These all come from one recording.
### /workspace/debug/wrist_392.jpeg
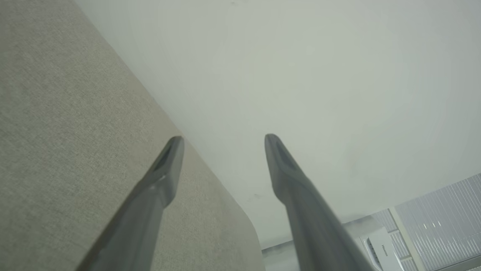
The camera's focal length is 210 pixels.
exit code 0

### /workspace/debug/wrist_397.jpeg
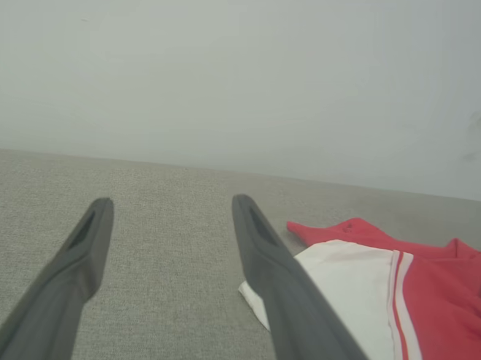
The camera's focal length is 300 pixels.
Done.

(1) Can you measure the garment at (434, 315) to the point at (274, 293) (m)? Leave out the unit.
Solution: 0.243
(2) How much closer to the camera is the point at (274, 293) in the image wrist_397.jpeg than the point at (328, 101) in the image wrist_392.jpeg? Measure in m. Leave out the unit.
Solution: 0.645
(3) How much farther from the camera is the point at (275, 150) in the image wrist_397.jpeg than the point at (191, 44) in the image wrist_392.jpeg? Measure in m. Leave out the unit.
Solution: 0.114
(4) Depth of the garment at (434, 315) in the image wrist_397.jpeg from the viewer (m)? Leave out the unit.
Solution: 0.255
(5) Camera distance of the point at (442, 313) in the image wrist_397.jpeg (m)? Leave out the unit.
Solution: 0.256
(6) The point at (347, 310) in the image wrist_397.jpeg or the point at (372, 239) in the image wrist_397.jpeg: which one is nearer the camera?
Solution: point at (347, 310) in the image wrist_397.jpeg
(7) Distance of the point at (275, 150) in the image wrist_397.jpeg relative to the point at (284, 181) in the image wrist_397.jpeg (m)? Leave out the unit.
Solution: 0.196
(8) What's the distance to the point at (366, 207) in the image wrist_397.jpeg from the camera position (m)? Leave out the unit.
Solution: 0.437
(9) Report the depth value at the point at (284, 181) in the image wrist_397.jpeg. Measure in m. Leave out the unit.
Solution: 0.463
